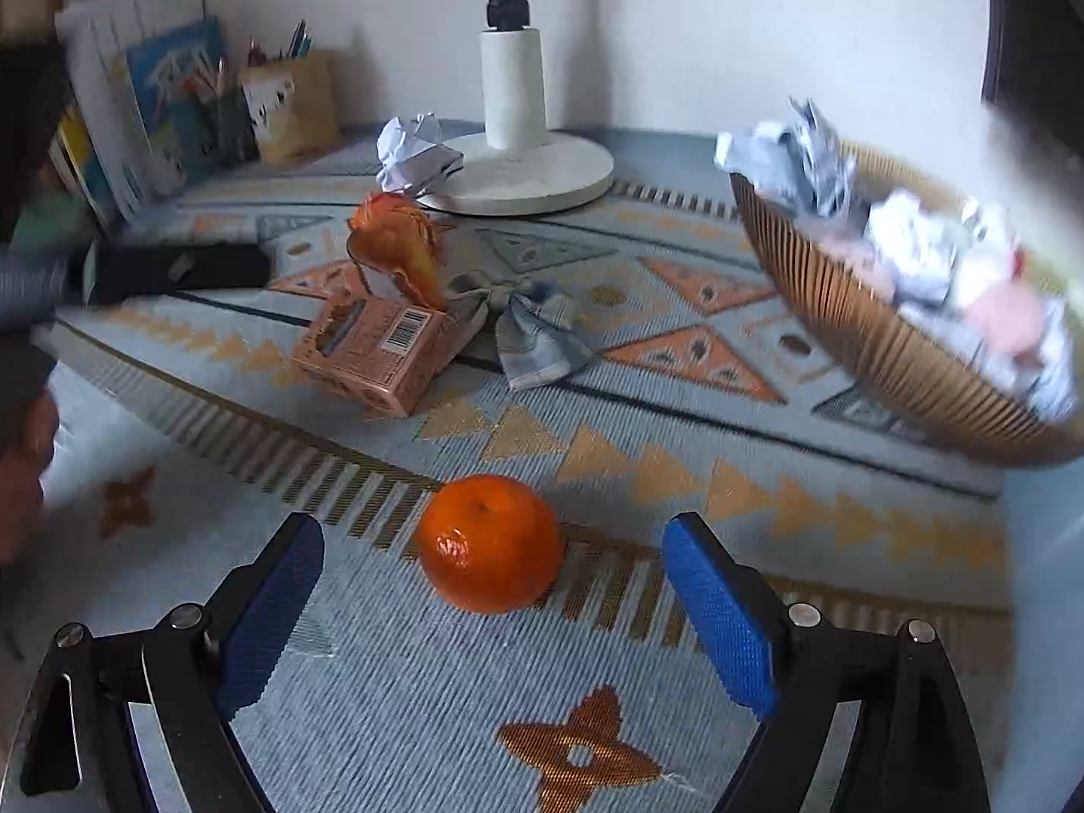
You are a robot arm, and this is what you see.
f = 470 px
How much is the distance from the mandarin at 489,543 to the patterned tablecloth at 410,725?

approximately 60 mm

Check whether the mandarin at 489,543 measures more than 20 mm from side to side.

yes

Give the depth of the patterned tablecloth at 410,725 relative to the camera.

approximately 103 mm

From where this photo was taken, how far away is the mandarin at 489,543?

approximately 112 mm

